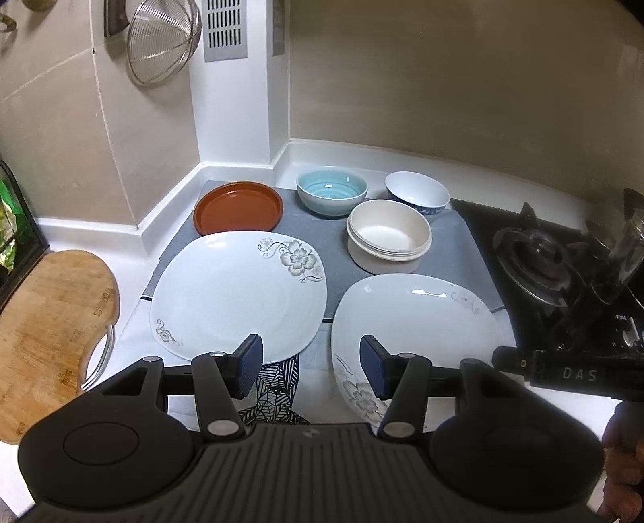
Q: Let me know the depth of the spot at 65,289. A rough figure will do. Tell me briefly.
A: Estimated at 0.34 m.
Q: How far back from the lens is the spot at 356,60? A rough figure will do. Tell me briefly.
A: I'd say 0.49 m.
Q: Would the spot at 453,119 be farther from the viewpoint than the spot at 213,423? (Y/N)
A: Y
